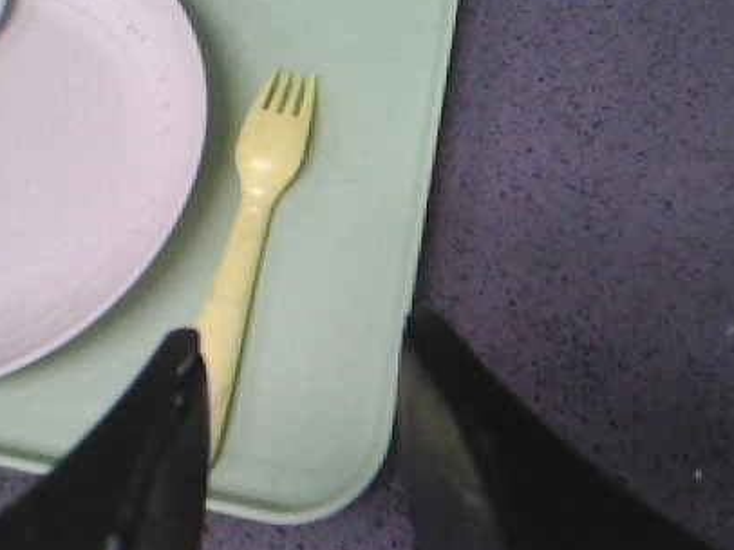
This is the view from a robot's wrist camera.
If the plate located at 69,147 were pushed to the right in the image, would it end up nearer the photo's centre?
[A] no [B] yes
B
Which way should the camera pan to bring the plate located at 69,147 to the middle of the frame: right or left?
[A] left [B] right
A
